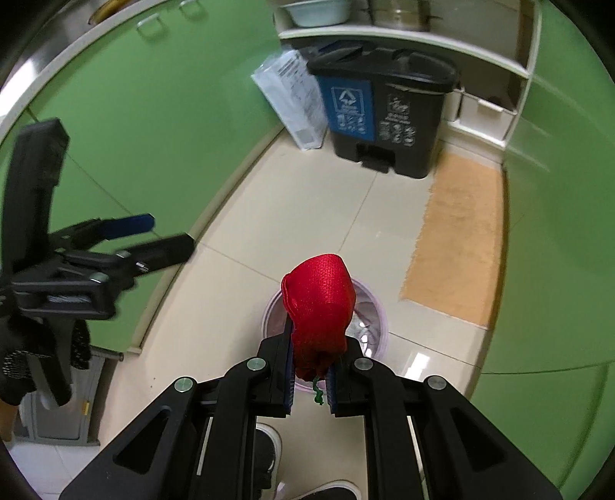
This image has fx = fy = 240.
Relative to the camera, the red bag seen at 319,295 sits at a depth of 8 cm.
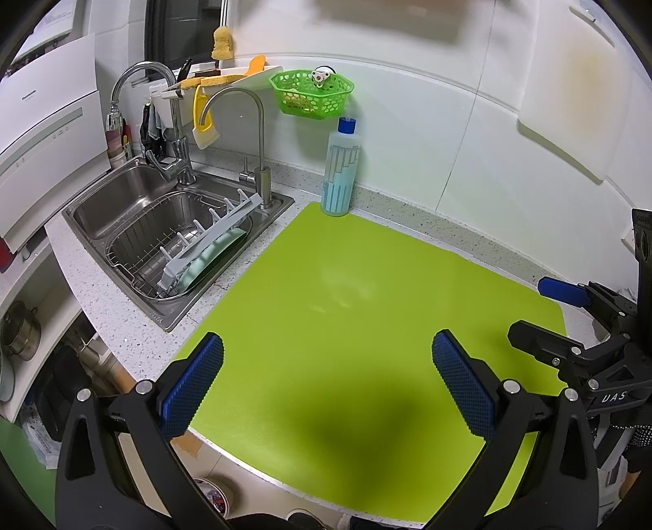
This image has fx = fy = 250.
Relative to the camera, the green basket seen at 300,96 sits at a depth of 35 cm.
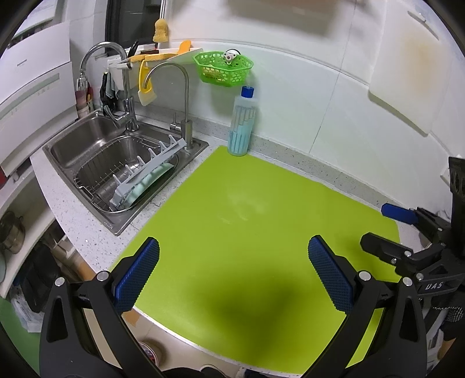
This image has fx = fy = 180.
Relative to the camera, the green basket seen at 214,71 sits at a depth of 37 cm.
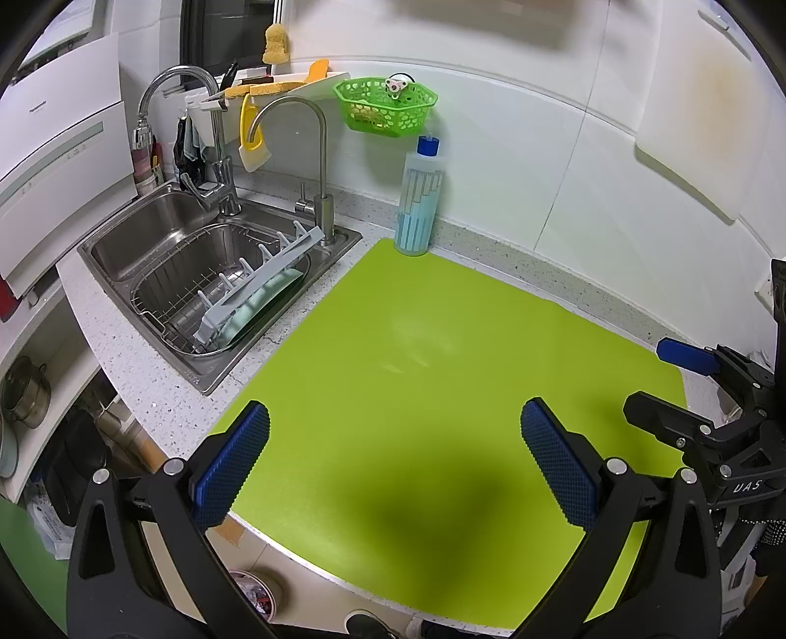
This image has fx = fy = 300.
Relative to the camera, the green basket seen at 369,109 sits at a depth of 35 cm.
